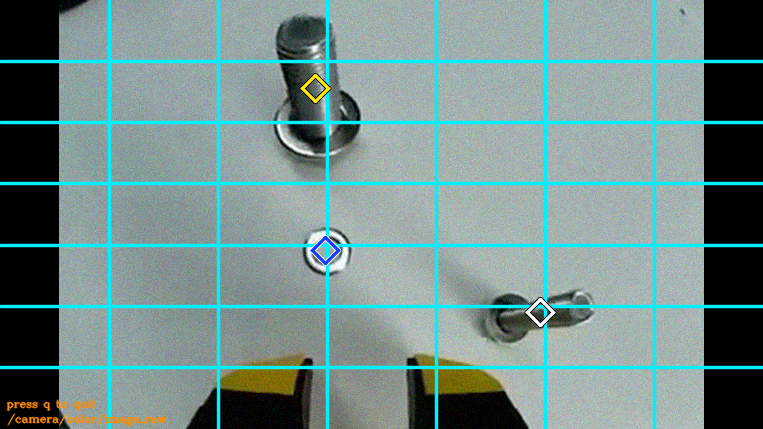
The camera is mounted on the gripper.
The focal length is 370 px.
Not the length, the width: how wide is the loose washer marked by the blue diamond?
2.0 cm

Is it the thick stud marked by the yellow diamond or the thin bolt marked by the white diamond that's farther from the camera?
The thick stud

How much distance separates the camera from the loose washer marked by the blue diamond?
14.8 cm

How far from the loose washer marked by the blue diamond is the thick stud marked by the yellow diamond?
6.5 cm

